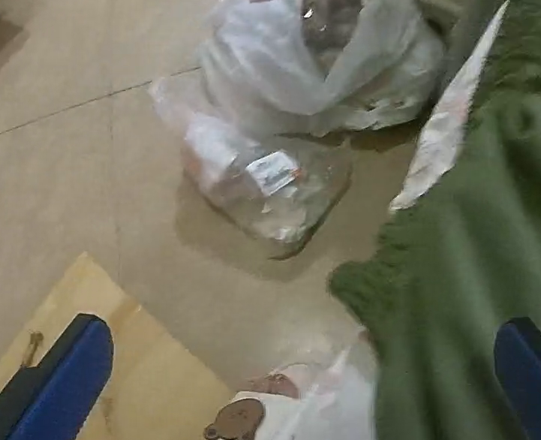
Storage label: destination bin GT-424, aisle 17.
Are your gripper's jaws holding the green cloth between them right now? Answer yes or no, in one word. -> No
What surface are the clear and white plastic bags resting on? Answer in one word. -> Floor
Need to know the nearer one: the board at (121, 384) or the spot at (40, 239). Use a full sentence. -> Of the spot at (40, 239) and the board at (121, 384), the one nearer the lens is the board at (121, 384).
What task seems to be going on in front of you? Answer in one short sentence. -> The gripper seems to be moving over a cluttered floor, perhaps to pick up or tidy the items there.
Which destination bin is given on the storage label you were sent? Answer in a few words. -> Bin GT-424
